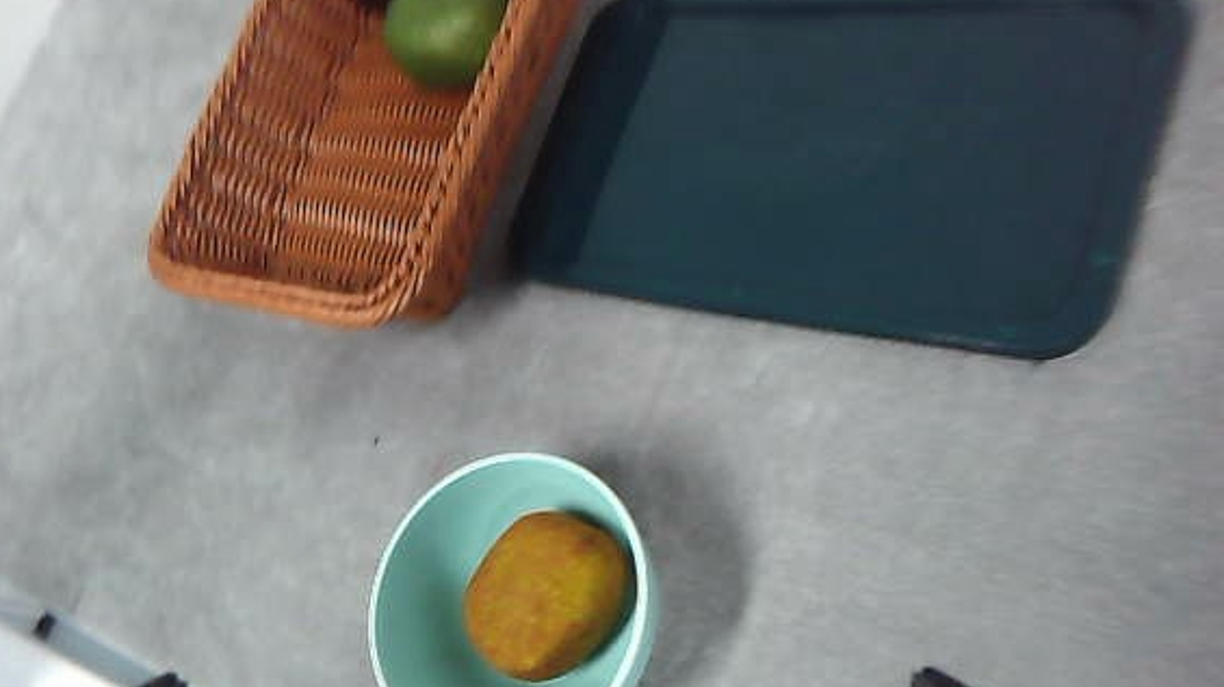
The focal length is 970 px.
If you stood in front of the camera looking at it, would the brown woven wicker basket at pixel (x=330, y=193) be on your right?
yes
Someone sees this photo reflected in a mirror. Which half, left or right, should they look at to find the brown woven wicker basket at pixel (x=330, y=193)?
right
